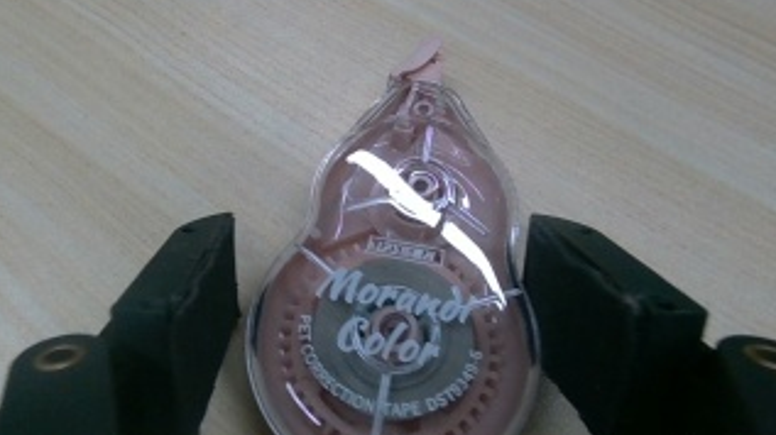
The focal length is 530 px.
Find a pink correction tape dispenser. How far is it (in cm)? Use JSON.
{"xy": [390, 338], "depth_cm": 7.9}
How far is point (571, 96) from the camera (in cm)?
13.0
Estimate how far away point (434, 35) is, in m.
0.14
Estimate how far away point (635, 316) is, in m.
0.06
